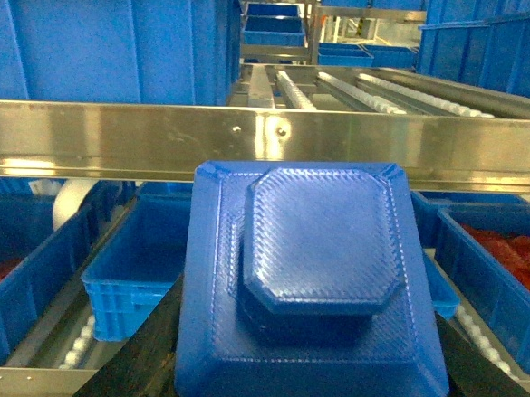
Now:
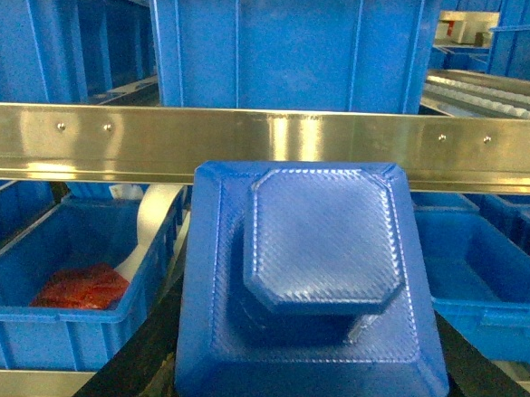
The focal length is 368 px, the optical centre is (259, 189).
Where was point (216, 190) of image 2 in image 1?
moved
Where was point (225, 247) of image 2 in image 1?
moved
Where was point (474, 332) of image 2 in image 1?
hidden
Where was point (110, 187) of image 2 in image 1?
[30, 183]
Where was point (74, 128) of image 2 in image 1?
out of view
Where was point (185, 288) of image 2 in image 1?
on the gripper
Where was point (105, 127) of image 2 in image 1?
out of view
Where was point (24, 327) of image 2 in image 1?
out of view
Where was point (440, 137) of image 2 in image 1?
[238, 128]
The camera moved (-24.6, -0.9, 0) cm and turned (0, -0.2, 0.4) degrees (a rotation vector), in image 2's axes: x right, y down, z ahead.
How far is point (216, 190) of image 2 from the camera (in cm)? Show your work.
In image 1: it moved, so can't triangulate
Depth ≈ 6.7 cm
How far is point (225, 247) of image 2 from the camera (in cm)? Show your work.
In image 1: it moved, so can't triangulate
Depth ≈ 6.5 cm
